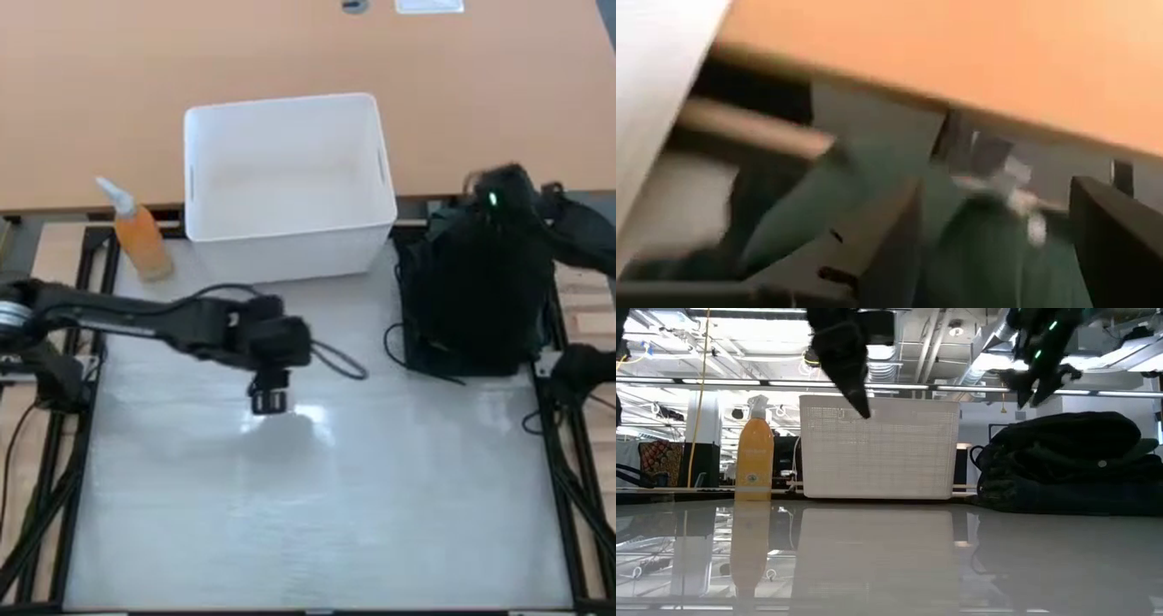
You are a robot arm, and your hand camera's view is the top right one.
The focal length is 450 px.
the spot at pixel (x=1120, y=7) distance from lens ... 44.9 centimetres
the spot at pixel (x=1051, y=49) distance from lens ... 41.4 centimetres
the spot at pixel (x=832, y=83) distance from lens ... 39.3 centimetres
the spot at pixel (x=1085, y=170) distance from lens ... 39.1 centimetres
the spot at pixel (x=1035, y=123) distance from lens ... 37.9 centimetres
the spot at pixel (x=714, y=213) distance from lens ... 33.8 centimetres
